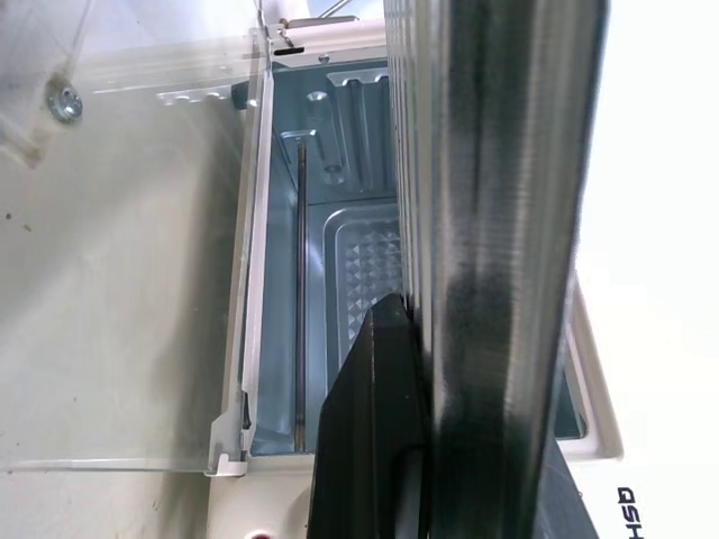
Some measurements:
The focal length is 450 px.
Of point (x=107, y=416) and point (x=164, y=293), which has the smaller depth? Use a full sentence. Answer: In this photo, of point (x=107, y=416) and point (x=164, y=293), the one closer to the camera is point (x=107, y=416).
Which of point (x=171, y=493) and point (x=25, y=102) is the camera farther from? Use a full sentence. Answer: In terms of distance to the camera, between point (x=171, y=493) and point (x=25, y=102) the larger belongs to point (x=171, y=493).
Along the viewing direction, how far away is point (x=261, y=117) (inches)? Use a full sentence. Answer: From the viewpoint of this photo, point (x=261, y=117) is 10.6 inches away.
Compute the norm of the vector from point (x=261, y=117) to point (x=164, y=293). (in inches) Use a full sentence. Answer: A straight line from point (x=261, y=117) to point (x=164, y=293) would be 4.7 inches long.
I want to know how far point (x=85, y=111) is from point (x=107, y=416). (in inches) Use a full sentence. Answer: In the real scene, point (x=85, y=111) and point (x=107, y=416) are separated by 5.5 inches, point to point.
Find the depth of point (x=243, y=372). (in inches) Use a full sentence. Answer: The distance between the lens and point (x=243, y=372) is 8.0 inches.
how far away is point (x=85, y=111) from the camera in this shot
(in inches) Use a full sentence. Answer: Along the camera's viewing axis, point (x=85, y=111) is 8.0 inches out.
